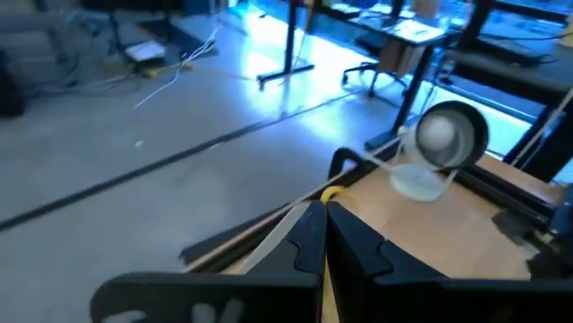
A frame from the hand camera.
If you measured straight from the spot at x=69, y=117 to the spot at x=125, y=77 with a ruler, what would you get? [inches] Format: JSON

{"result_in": 28.1}

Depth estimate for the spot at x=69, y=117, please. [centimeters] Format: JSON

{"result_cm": 207.8}

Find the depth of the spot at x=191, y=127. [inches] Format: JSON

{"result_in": 83.4}

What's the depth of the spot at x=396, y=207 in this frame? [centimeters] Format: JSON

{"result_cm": 54.4}

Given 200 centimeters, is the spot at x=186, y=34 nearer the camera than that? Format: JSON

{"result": false}

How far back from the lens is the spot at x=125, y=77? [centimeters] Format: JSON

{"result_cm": 262.2}

